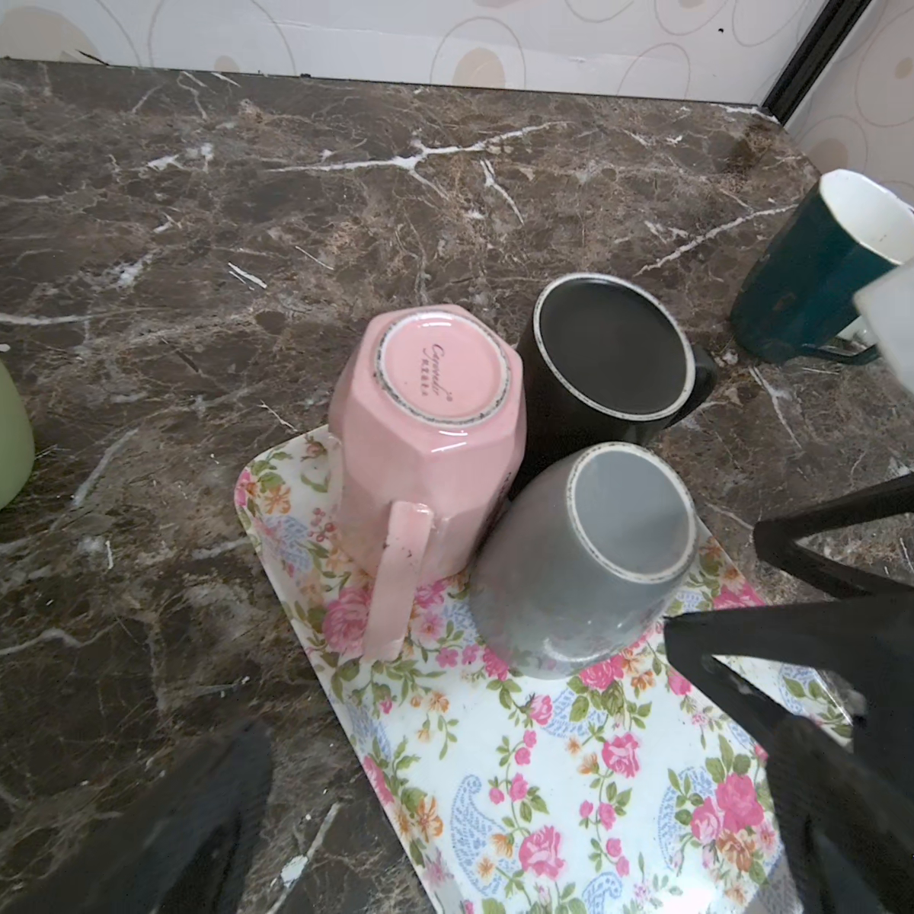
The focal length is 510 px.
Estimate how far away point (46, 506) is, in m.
0.23
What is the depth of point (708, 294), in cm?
43.2
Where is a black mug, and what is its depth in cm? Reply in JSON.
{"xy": [618, 375], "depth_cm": 22.3}
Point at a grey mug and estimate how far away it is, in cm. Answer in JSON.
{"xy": [587, 554], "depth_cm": 17.4}
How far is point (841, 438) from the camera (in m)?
0.40
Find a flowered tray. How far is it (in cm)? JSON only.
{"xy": [577, 794], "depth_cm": 23.2}
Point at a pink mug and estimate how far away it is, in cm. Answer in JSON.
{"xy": [425, 404], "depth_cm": 17.2}
